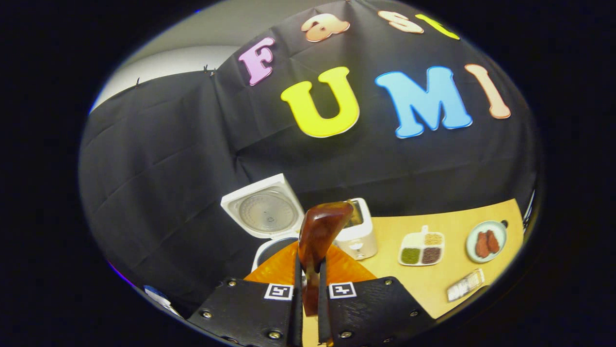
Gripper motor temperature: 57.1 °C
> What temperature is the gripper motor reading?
The gripper motor is reading 57.1 °C.
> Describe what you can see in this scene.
A gripper is holding a glossy brown object in front of a light wooden table. On the table are a white appliance with its lid open, a divided dish of small foods, and a plate with reddish-brown pieces on it. Behind the table hangs a dark cloth decorated with large colourful letters.
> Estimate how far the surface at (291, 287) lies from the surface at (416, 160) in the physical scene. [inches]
Around 25.2 inches
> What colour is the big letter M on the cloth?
Light blue
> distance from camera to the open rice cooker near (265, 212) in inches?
Around 18.9 inches
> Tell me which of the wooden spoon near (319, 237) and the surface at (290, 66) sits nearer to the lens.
The wooden spoon near (319, 237)
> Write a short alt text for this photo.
A wide-angle view of a gripper holding a brown object by a table of food, with colourful letters on a black cloth behind.
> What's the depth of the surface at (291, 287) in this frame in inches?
Around 2.4 inches
